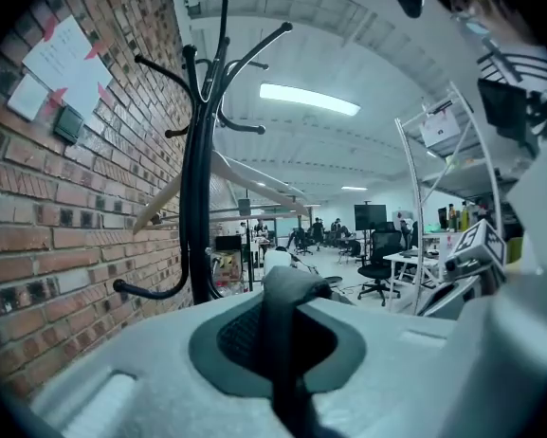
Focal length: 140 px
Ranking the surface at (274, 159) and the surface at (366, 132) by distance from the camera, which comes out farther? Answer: The surface at (274, 159)
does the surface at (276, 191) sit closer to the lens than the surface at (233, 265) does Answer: Yes
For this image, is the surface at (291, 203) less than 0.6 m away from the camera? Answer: Yes
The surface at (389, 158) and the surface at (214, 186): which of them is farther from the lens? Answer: The surface at (389, 158)
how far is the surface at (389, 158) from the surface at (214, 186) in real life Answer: Around 4.13 m
